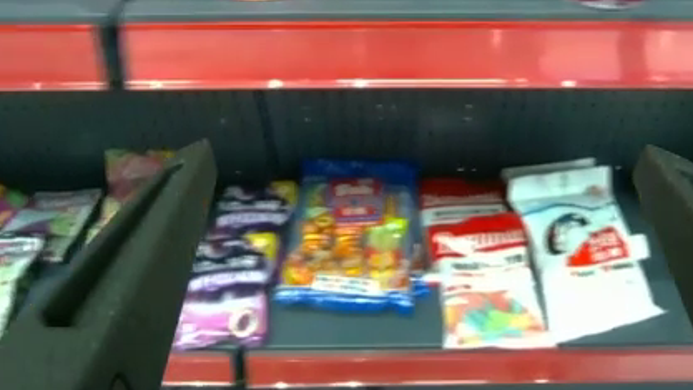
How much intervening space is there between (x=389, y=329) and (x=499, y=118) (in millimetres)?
332

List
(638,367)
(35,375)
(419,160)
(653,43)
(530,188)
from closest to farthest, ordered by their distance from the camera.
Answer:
(35,375)
(653,43)
(638,367)
(530,188)
(419,160)

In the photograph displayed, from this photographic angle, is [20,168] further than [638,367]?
Yes

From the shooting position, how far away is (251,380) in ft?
2.115

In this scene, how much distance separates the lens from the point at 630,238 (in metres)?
0.662

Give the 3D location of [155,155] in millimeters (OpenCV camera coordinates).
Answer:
(-274, -58, 816)

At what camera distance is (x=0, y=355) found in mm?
78

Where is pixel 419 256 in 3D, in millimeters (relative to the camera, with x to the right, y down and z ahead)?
(95, 78, 685)

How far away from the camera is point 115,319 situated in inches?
3.32

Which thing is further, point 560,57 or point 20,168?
point 20,168

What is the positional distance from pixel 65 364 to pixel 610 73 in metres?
0.339

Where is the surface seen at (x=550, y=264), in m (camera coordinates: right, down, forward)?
(0.251, 0.086, 0.648)

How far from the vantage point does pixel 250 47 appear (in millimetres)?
343

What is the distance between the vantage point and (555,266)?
25.43 inches

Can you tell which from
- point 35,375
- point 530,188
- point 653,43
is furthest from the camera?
point 530,188

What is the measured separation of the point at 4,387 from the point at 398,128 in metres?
0.712

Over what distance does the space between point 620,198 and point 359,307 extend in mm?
416

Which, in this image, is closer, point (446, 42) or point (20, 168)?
point (446, 42)

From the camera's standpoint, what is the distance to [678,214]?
10.7 cm

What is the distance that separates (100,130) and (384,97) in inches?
16.02

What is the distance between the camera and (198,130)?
2.588ft

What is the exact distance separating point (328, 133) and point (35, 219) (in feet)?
1.357

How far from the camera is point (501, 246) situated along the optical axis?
0.659 metres
